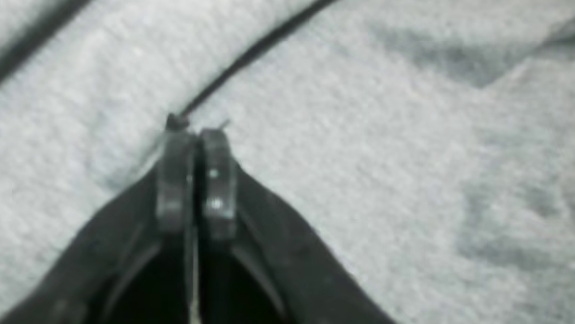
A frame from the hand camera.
**What depth does the camera see point column 292, row 38 at?**
18.8cm

**Which is farther from the spot the photo was taken from, point column 166, row 205 or point column 349, row 228?**
Point column 349, row 228

**From the camera, how far is point column 550, row 242?**
21.2cm

**Which of point column 552, row 239 or point column 381, row 276 is the shorter distance from the camera?**
Point column 381, row 276

**Quick sanity check: point column 378, row 196 more than 40cm out from the camera? (Y/N)**
N

